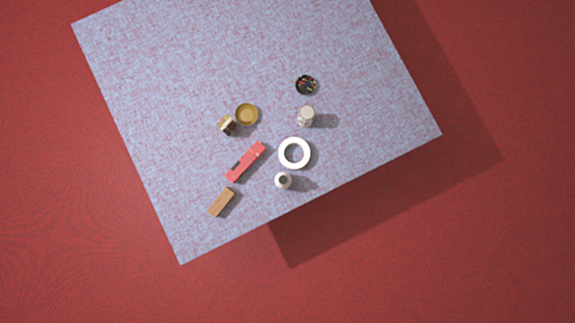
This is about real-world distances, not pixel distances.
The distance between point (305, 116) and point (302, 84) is 8 in.
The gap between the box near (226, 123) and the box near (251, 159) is 4 in.
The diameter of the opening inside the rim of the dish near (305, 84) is 3 in.
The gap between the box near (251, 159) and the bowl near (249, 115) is 3 in.
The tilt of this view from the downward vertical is 5 deg.
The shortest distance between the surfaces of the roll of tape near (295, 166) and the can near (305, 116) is 2 in.
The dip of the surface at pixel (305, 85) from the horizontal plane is 0 deg.
